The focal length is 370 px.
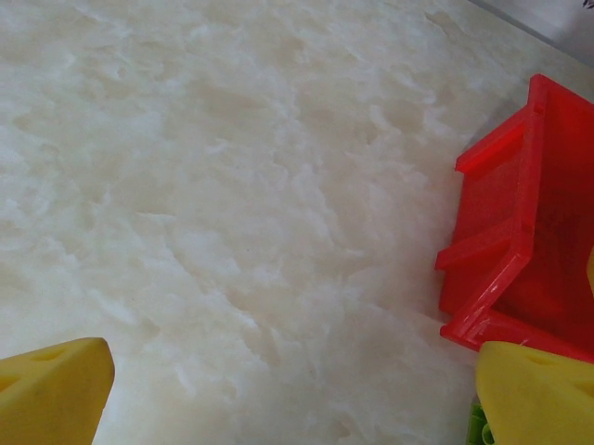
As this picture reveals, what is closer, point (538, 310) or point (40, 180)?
point (40, 180)

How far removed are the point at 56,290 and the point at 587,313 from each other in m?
0.339

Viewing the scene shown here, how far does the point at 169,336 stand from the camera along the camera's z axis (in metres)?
0.201

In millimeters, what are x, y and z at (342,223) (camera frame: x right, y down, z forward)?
(36, -1, 255)

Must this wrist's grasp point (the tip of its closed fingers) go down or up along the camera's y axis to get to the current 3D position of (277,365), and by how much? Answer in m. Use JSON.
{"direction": "down", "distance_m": 0.047}

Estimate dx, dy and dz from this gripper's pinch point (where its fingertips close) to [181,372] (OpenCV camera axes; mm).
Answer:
(-60, 45, 103)

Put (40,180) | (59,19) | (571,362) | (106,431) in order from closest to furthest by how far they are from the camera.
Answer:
(571,362) → (106,431) → (40,180) → (59,19)

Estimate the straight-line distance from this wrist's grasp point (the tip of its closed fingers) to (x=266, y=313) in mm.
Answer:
128

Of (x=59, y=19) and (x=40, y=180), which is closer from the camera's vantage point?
(x=40, y=180)

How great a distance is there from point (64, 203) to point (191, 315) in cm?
10.0

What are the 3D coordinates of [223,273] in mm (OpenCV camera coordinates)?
(-41, 29, 222)

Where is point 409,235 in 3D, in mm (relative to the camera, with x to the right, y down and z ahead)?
(87, 7, 266)

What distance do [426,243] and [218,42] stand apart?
0.222 metres

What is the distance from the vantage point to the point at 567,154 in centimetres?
27.3

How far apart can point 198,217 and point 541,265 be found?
262 mm

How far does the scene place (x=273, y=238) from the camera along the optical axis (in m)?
0.238

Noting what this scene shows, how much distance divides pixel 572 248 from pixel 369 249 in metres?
0.171

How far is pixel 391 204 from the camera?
272 mm

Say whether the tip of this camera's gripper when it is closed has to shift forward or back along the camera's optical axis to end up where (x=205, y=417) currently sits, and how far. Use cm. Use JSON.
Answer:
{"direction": "forward", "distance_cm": 9.8}

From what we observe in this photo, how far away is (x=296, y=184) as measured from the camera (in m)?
0.257

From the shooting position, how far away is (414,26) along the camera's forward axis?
355mm

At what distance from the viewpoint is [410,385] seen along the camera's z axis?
8.90 inches

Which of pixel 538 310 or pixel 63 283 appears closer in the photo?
pixel 63 283

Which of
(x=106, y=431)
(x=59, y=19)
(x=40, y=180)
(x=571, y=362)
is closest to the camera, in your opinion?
(x=571, y=362)

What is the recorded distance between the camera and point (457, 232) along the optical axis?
0.888 feet

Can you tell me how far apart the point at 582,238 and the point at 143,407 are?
32.8cm

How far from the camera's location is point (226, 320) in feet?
0.697
